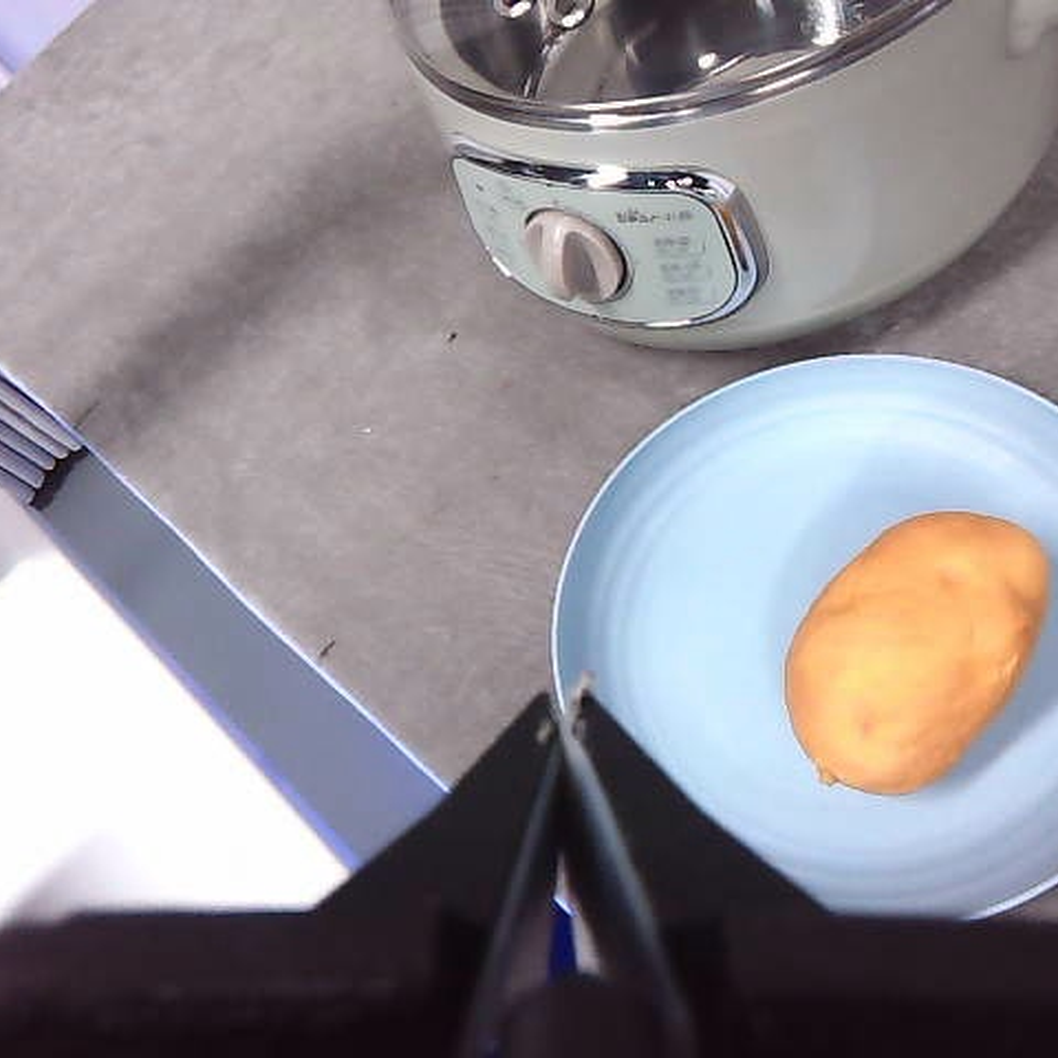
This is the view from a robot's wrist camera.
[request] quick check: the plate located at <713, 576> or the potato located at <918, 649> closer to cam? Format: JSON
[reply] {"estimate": "potato"}
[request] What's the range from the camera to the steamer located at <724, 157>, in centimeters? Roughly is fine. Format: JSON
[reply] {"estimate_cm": 31}
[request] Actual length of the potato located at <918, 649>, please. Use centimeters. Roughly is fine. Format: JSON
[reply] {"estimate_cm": 9}
